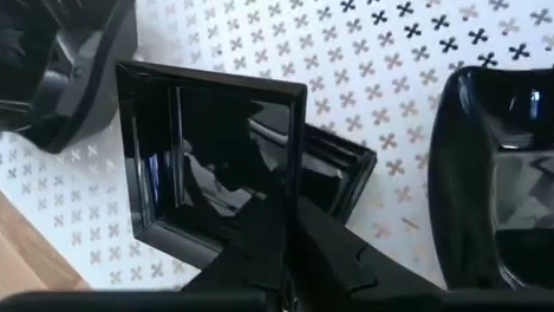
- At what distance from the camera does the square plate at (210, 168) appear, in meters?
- 0.123 meters
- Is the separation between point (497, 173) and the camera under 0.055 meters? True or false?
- False
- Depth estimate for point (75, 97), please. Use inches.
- 6.3 inches
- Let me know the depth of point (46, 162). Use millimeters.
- 205 millimeters
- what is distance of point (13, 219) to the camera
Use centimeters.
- 37.6 centimeters
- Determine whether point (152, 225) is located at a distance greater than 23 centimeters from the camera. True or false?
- False
